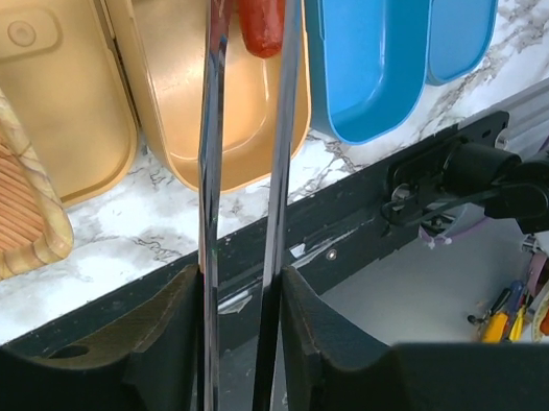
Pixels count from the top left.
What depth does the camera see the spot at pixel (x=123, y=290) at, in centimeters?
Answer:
29.2 centimeters.
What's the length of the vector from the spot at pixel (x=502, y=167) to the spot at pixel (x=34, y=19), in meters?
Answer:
approx 0.405 meters
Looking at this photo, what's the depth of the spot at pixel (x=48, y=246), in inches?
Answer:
Somewhere near 7.1 inches.
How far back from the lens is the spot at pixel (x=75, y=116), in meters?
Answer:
0.221 meters, roughly.
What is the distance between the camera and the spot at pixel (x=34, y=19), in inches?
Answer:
Somewhere near 7.6 inches.
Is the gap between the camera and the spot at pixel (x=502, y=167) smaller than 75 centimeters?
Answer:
yes
